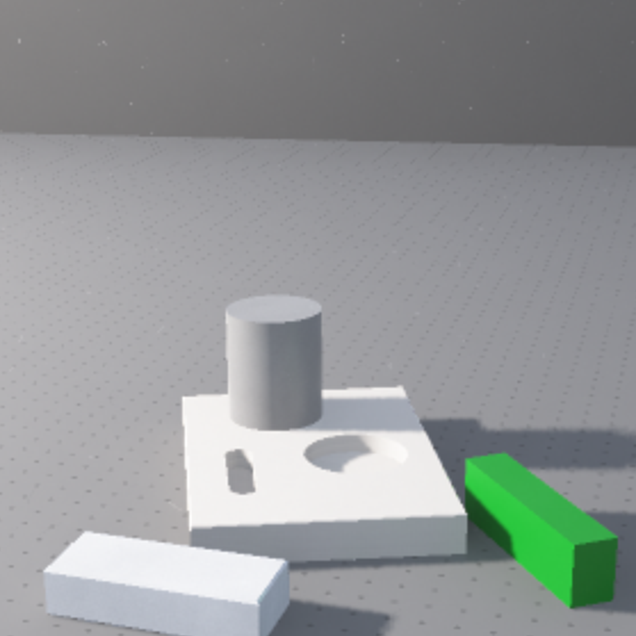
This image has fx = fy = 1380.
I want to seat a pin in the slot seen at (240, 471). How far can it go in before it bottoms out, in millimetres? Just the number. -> 7
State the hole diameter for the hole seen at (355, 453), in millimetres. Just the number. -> 36
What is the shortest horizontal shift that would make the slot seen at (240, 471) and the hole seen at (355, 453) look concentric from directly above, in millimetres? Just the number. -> 42
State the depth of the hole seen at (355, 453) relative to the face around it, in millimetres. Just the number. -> 7
